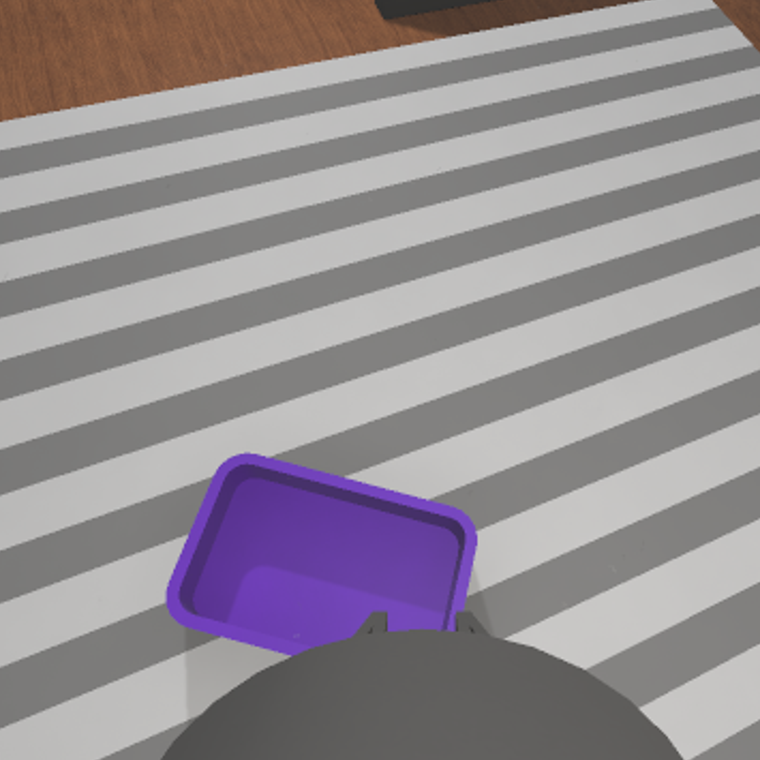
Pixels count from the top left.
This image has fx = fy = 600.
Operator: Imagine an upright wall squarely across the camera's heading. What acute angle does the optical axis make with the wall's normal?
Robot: 64 degrees
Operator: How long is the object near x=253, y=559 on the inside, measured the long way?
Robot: 12.3 cm
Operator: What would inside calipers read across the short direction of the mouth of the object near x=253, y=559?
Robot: 7.3 cm
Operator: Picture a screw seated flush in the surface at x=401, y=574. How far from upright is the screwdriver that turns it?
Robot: 0 degrees
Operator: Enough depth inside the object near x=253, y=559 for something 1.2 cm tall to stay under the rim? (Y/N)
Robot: Y
